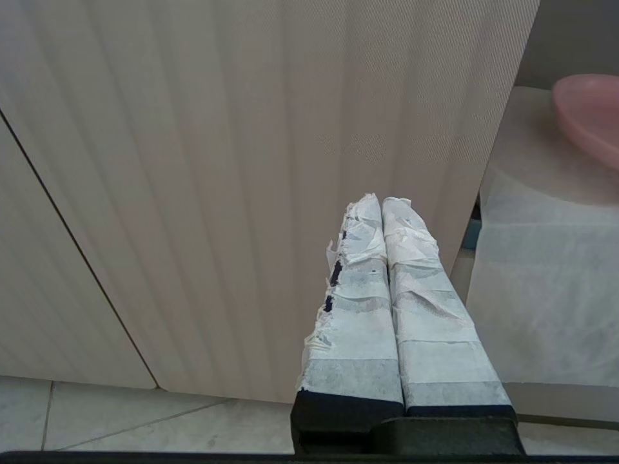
- closer to viewer the ribbed door @ (222, 161) vs the spot at pixel (306, 22): the spot at pixel (306, 22)
- the spot at pixel (159, 63) depth: 12.5 inches
- the spot at pixel (196, 245) z distance from camera: 17.5 inches
- the spot at pixel (102, 284)/the spot at pixel (418, 182) closer to camera: the spot at pixel (418, 182)
